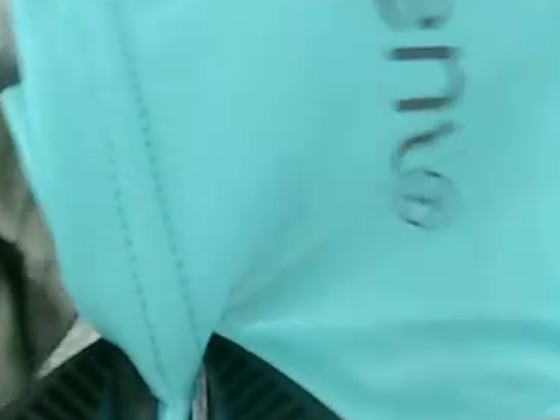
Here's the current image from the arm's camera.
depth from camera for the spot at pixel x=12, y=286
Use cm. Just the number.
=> 16.2
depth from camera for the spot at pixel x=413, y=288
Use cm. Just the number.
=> 17.0
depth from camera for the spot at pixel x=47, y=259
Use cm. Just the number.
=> 16.4
